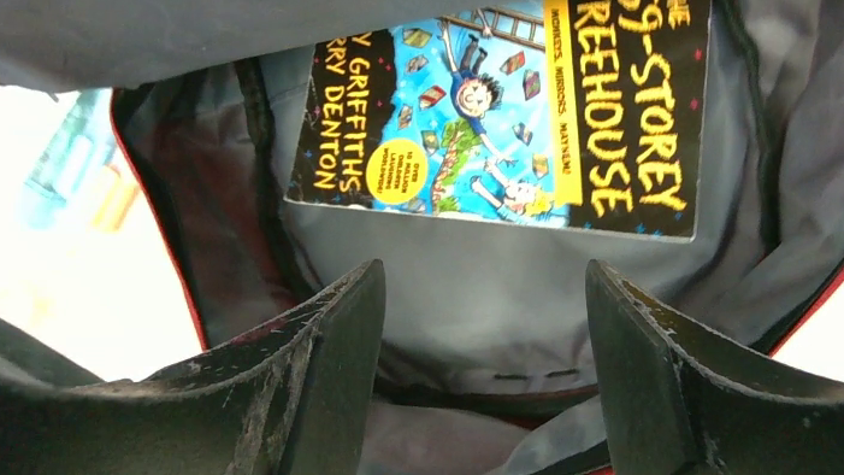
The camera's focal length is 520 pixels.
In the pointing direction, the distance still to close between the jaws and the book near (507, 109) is 4.2 in.
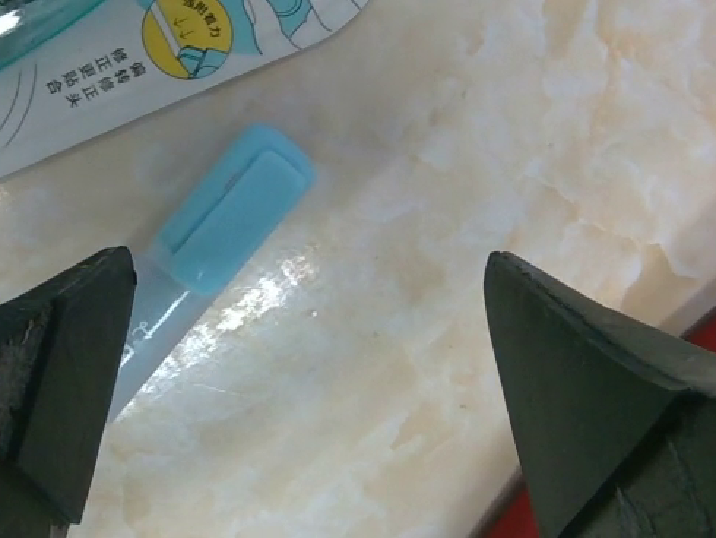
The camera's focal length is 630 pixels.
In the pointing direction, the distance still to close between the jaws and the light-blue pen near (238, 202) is 0.8 in.
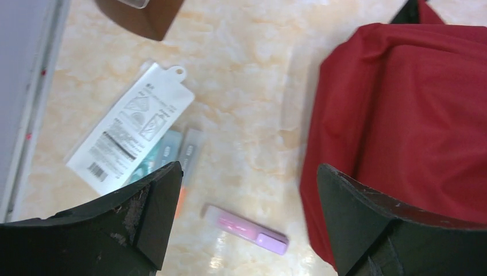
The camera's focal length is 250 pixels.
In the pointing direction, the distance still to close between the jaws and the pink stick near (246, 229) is 1.5 in.
